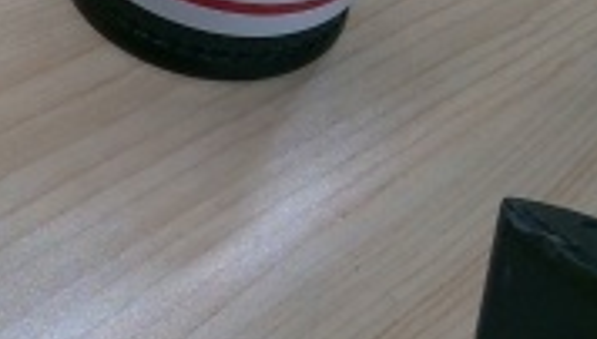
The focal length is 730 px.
(1) Q: distance between the surface at (65, 11) and the surface at (166, 189) (cm)? Number only.
Solution: 6.2
(2) Give me the range from the camera to the surface at (310, 159). Answer in cm. Number only.
Solution: 18.7
(3) Depth estimate for the surface at (65, 11), please. Answer in cm. Number only.
Solution: 19.3
(4) What's the depth to the surface at (357, 176) (cm)? Number only.
Solution: 18.8
(5) At what distance from the camera does the surface at (477, 75) appear (cm)? Number only.
Solution: 22.6
(6) What depth would a depth sensor at the camera report for the surface at (521, 189) (cm)? Number only.
Solution: 20.2
(7) the depth at the surface at (504, 119) (cm)? Number only.
Solution: 21.7
(8) The surface at (166, 189) is less than 7 cm from camera, true? Return a boolean.
Solution: False
